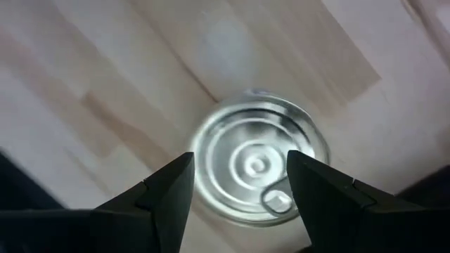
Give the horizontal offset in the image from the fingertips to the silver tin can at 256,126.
Right 0.013 m

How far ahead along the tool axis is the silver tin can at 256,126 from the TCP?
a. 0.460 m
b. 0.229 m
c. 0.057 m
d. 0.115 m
c

